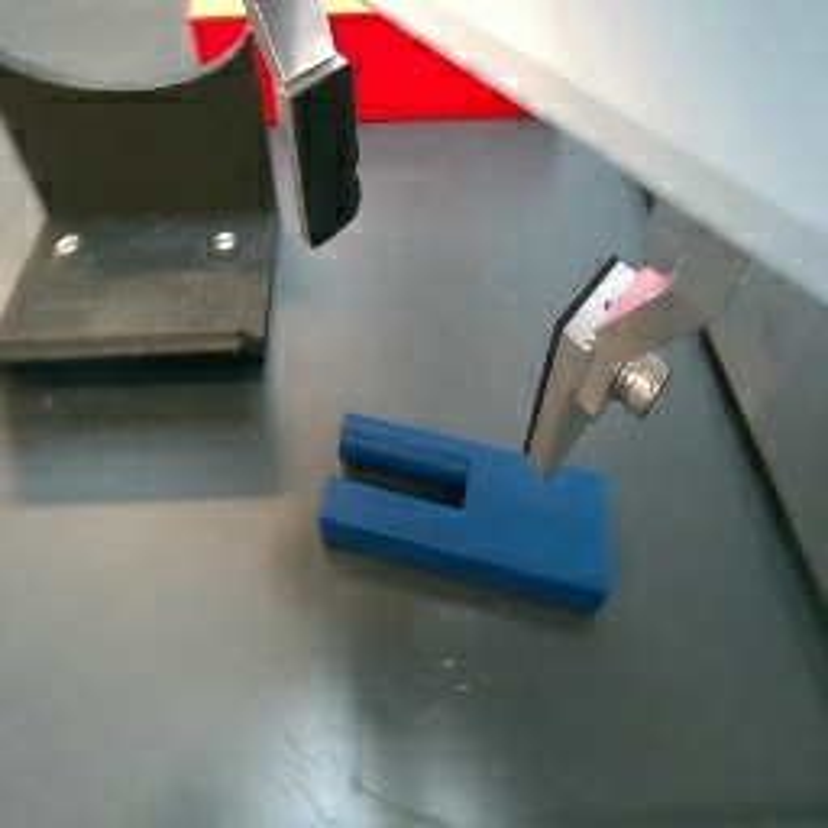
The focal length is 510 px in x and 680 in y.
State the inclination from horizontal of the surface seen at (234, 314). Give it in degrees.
0

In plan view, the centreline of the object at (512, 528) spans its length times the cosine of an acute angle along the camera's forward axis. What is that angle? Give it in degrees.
82

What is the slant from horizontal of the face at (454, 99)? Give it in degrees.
89

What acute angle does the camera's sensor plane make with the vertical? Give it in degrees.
53

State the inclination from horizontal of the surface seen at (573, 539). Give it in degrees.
1

